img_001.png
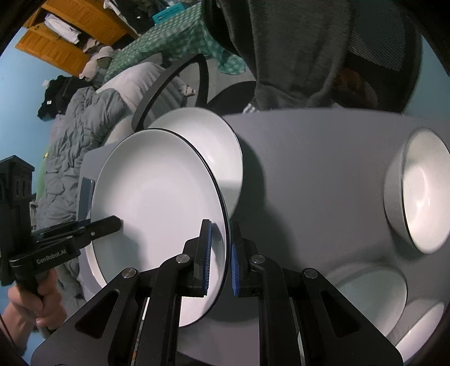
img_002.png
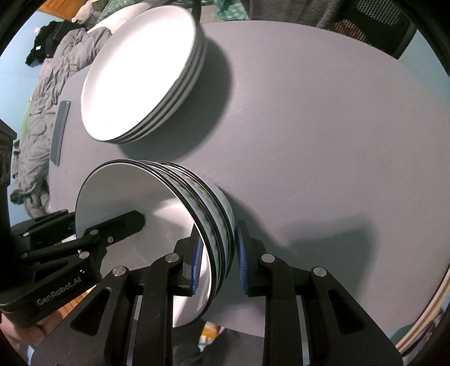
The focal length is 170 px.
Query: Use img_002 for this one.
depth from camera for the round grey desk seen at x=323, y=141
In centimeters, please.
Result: 11.8 cm
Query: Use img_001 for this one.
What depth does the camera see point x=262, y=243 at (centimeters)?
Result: 16.5 cm
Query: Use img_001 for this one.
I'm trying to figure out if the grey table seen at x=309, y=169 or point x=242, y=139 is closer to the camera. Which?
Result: the grey table seen at x=309, y=169
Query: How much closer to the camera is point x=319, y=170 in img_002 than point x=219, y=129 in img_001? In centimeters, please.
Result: 4.0 cm
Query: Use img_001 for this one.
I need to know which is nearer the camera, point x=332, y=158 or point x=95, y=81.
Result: point x=332, y=158
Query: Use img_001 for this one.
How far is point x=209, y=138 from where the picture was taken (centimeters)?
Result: 17.7 cm
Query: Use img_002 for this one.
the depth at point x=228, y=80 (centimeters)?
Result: 13.8 cm
